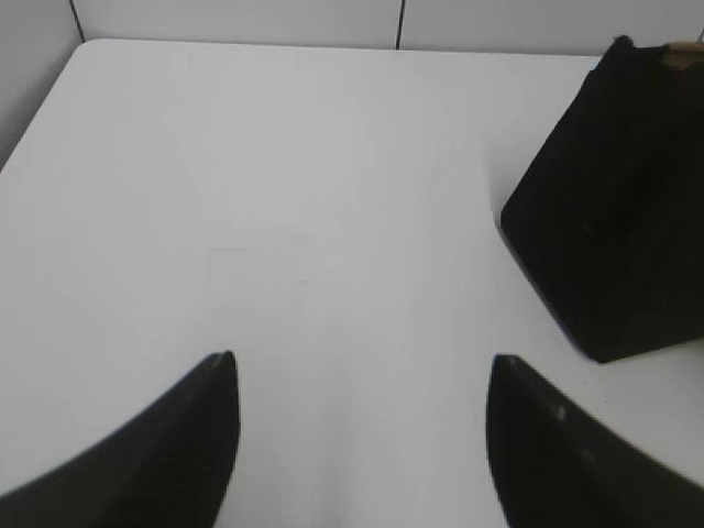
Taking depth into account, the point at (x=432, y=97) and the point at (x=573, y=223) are 28 cm apart.
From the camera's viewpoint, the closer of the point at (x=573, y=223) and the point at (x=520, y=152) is the point at (x=573, y=223).
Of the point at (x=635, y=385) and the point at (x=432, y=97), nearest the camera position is the point at (x=635, y=385).
